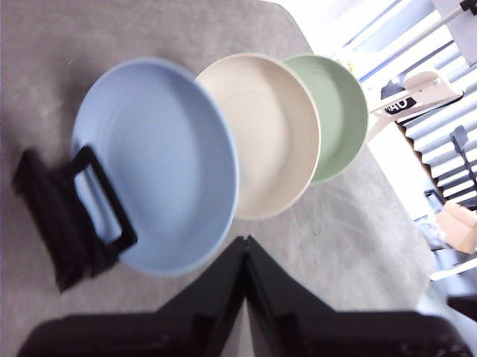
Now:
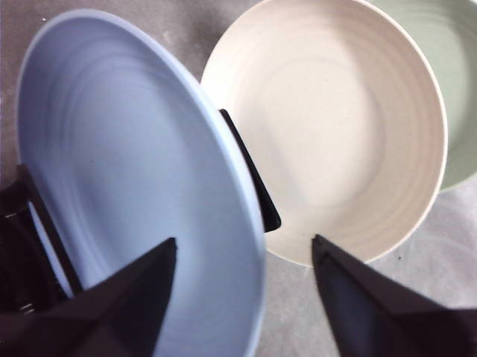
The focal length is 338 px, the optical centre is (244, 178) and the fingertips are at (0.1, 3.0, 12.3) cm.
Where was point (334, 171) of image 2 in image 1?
[266, 157]
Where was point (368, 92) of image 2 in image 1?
[282, 111]
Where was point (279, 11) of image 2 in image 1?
[229, 64]
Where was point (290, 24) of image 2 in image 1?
[236, 72]
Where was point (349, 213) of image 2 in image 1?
[276, 181]
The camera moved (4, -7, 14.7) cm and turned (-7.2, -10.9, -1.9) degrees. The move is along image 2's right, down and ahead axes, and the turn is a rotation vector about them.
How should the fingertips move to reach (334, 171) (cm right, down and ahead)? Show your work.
Same point in image 1: (266, 157)
Lens distortion: small
Without the rotation = (266, 157) rotated by (7.2, 10.9, 1.9) degrees = (335, 114)
Disparity in y = 114 - 171 = -57 px
Pixels from centre = 114 - 178 = -64 px
Depth = (focal length · move down - pixels from centre · move ahead) / disparity = (338 · (-7) - (-64) · 14.7) / (-57) = (-2366 - (-940.8)) / (-57) = -1425.2 / (-57) = 25.0 cm
Right of the camera = (x - centre x) · depth / focal length = (334 - 244) · 25.0 / 338 = 6.7 cm
Down from the camera = (y - centre y) · depth / focal length = (171 - 178) · 25.0 / 338 = -0.5 cm
Offset = (right, down, depth) - fingertips = (6.7, -0.5, 25.0) - (0.1, 3.0, 12.3) = (6.6, -3.5, 12.7) cm
Between the fingers? no
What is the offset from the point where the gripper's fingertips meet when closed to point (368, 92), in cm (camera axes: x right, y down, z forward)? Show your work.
Same point in image 1: (282, 111)
Lens distortion: small
Without the rotation = (282, 111) rotated by (7.2, 10.9, 1.9) degrees = (355, 64)
Disparity in y = 64 - 92 = -28 px
Pixels from centre = 64 - 178 = -114 px
Depth = (focal length · move down - pixels from centre · move ahead) / disparity = (338 · (-7) - (-114) · 14.7) / (-28) = (-2366 - (-1675.8)) / (-28) = -690.2 / (-28) = 24.7 cm
Right of the camera = (x - centre x) · depth / focal length = (368 - 244) · 24.7 / 338 = 9.1 cm
Down from the camera = (y - centre y) · depth / focal length = (92 - 178) · 24.7 / 338 = -6.3 cm
Offset = (right, down, depth) - fingertips = (9.1, -6.3, 24.7) - (0.1, 3.0, 12.3) = (9.0, -9.3, 12.4) cm
Between the fingers? no
